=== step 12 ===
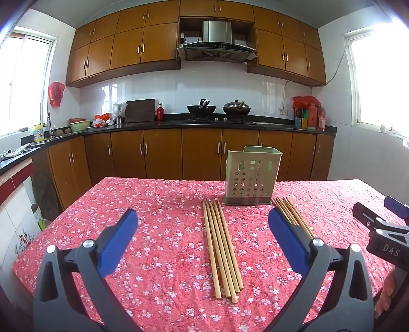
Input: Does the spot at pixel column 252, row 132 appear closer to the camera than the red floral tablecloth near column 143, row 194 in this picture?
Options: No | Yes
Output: No
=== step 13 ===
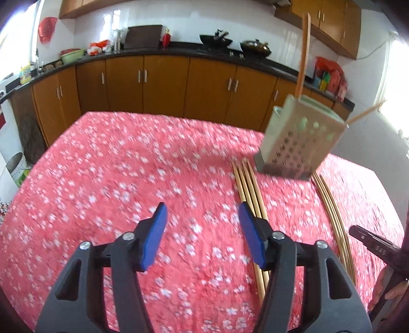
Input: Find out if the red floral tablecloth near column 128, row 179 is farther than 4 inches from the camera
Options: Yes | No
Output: Yes
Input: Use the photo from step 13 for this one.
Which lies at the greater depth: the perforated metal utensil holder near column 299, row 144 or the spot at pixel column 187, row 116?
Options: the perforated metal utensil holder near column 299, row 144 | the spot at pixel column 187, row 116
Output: the spot at pixel column 187, row 116
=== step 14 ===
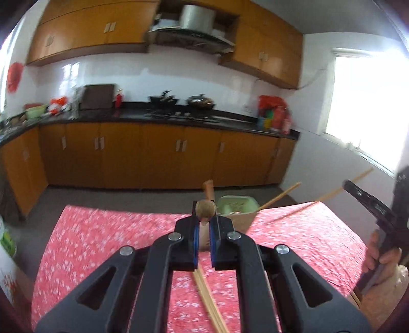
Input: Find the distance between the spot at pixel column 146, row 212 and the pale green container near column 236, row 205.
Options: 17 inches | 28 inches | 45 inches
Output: 45 inches
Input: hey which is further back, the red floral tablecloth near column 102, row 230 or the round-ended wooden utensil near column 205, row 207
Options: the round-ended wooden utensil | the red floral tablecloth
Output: the red floral tablecloth
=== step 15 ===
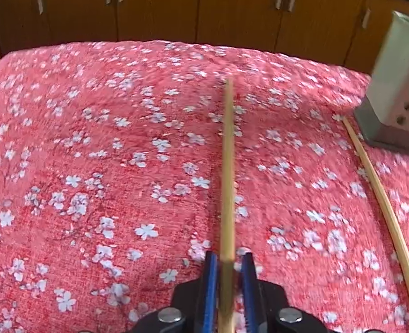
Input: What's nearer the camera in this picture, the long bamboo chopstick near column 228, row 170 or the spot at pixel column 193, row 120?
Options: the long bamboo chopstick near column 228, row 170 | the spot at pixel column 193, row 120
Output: the long bamboo chopstick near column 228, row 170
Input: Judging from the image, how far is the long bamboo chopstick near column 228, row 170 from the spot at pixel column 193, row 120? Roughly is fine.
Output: 2 inches
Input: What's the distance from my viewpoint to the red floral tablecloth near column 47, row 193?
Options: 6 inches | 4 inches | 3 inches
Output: 6 inches
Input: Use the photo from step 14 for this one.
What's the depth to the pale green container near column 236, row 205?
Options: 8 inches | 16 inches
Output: 16 inches
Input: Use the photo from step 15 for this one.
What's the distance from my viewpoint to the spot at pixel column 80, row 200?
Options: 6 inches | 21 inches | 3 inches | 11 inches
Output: 6 inches
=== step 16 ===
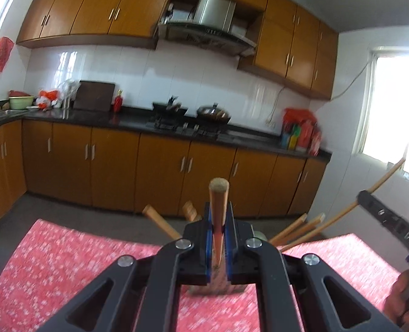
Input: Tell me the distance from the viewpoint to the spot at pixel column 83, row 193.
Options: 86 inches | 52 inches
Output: 52 inches
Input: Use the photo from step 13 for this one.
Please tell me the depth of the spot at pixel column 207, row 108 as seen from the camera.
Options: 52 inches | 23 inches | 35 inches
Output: 52 inches
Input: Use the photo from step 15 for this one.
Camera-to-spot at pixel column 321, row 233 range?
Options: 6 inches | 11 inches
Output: 6 inches
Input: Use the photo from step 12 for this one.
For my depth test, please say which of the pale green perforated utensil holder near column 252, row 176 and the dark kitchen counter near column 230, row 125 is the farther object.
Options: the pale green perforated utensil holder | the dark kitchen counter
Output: the dark kitchen counter
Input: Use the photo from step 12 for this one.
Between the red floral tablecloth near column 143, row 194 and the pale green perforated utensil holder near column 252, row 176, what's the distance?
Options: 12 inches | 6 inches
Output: 12 inches
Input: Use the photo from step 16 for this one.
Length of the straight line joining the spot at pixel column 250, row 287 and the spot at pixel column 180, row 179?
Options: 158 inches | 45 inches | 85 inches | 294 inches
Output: 45 inches
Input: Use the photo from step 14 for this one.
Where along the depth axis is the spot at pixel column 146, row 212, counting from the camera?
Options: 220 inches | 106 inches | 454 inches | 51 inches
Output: 51 inches
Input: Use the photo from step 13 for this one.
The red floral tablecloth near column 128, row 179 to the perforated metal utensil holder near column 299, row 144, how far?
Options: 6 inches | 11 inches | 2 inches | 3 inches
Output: 11 inches
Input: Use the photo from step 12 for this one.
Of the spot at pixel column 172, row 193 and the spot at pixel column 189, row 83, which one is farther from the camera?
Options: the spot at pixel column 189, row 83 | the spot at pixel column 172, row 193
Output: the spot at pixel column 189, row 83
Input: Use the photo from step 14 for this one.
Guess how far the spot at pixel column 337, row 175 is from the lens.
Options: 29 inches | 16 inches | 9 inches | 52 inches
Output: 52 inches
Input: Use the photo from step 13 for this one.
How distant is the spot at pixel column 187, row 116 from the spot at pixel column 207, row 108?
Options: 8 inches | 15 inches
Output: 8 inches
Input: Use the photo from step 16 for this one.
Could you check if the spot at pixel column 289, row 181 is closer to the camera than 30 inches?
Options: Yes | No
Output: No
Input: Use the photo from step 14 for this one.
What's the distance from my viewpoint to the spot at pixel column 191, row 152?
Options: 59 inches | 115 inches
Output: 59 inches
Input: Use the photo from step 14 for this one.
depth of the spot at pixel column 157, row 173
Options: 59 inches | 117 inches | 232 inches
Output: 59 inches
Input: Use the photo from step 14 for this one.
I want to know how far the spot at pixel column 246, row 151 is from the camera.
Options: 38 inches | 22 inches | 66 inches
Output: 66 inches
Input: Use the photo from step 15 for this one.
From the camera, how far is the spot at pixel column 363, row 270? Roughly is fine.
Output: 5 inches
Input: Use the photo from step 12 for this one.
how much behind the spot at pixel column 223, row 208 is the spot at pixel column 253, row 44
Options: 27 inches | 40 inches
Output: 40 inches
